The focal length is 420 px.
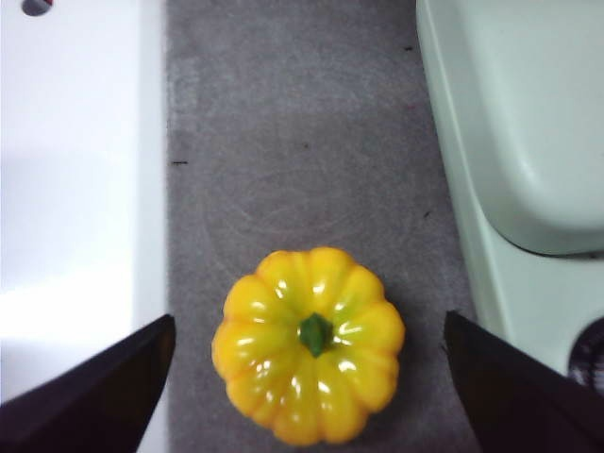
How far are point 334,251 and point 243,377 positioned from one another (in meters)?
0.062

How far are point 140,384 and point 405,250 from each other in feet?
0.515

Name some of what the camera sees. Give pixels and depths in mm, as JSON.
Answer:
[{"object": "yellow-orange pumpkin", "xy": [309, 344], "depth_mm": 161}, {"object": "dark table", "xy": [302, 142], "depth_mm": 248}]

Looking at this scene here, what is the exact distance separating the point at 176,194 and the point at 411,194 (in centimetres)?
13.2

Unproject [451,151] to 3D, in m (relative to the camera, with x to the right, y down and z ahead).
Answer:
(0.064, -0.033, 0.193)

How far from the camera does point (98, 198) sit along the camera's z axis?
23.9cm

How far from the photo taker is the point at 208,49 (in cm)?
26.8

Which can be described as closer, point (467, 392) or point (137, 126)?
point (467, 392)

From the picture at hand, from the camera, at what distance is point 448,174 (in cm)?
19.9

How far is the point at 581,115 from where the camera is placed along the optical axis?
153 millimetres

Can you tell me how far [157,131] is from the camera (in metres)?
0.251

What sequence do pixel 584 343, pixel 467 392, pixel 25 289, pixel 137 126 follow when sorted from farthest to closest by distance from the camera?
pixel 137 126, pixel 25 289, pixel 584 343, pixel 467 392

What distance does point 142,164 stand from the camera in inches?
9.65

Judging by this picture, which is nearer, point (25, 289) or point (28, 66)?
point (25, 289)

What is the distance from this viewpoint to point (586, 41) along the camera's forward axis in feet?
0.534

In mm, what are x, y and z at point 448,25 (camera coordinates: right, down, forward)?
(60, -87, 186)

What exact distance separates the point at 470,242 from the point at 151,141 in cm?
18.4

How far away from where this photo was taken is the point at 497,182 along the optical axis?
158mm
